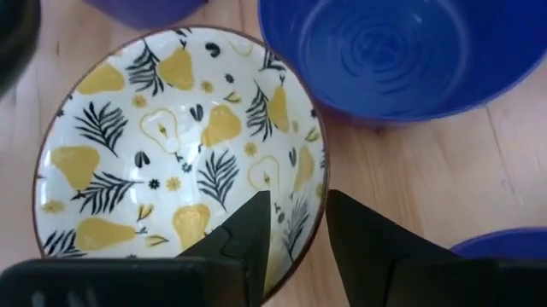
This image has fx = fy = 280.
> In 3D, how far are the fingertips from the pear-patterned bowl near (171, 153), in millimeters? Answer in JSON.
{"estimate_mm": 78}
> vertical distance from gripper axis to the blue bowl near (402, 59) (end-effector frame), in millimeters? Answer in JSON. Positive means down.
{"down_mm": -54}
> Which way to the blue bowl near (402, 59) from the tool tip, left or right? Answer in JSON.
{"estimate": "right"}
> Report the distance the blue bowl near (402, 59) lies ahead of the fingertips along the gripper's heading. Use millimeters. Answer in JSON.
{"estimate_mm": 73}
